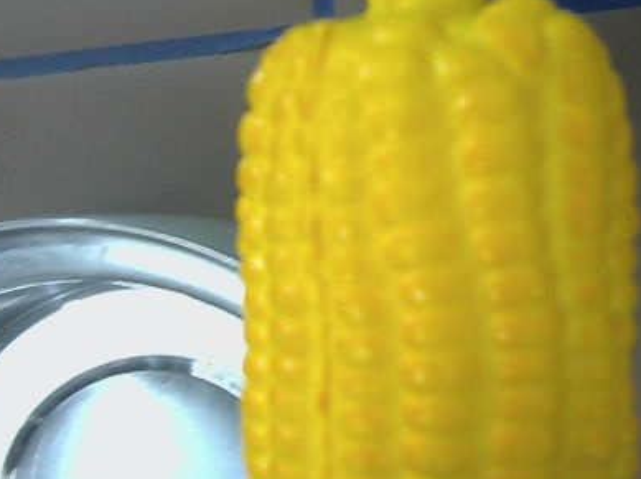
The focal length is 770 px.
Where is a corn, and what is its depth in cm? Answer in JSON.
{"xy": [439, 218], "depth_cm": 9.0}
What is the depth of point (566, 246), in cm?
9.3
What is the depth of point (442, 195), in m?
0.090
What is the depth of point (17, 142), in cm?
36.2
